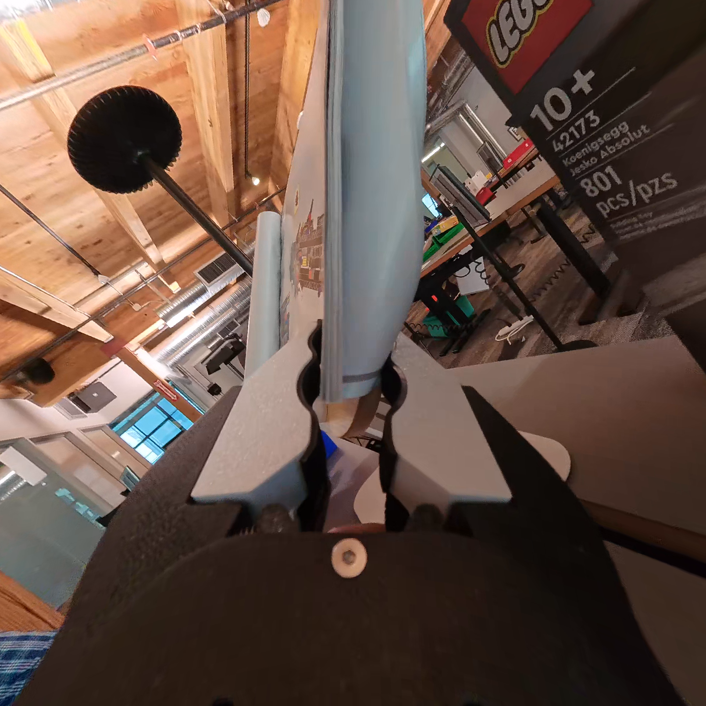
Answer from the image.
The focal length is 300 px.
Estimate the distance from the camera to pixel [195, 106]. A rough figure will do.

About 10 feet from the camera.

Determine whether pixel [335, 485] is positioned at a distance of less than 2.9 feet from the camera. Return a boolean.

True

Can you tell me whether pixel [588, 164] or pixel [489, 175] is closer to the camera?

The nearer one is pixel [588, 164].

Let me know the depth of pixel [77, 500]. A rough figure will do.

Looks like 11 feet.

